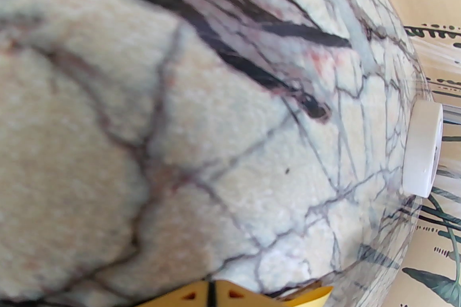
[INFO] the tape roll near (426, 122) left/right of gripper: right
[INFO] the tape roll near (426, 122) ahead of fingertips along the gripper's axis: 13.3 cm
